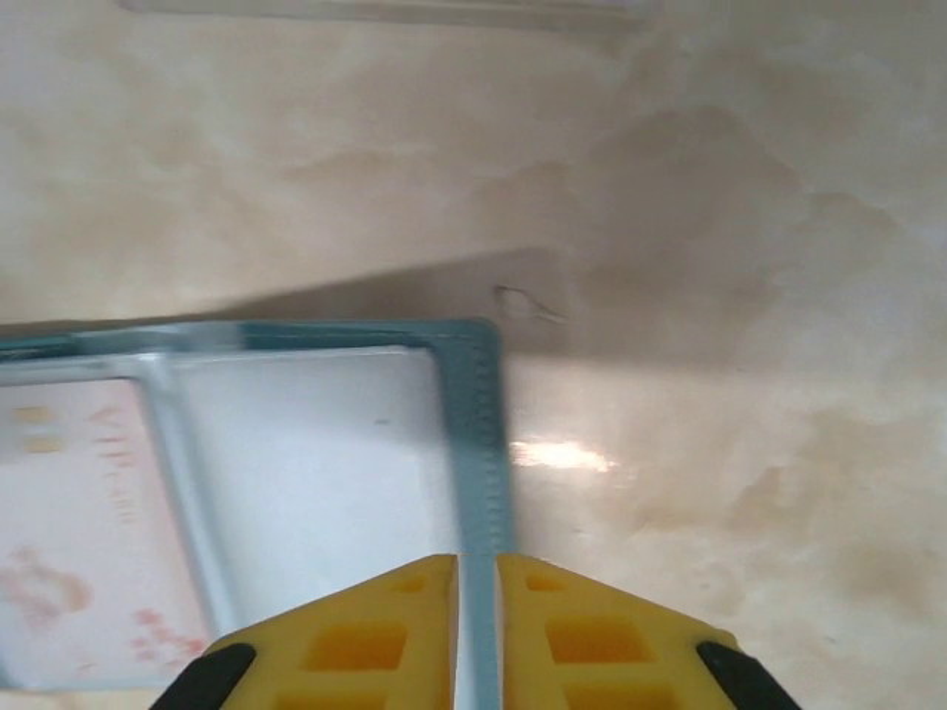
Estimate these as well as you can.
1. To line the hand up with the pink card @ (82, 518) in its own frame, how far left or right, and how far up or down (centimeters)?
Move 9.8 cm to the left and 2.5 cm down.
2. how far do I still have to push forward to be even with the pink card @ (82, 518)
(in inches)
Still 1.7 in.
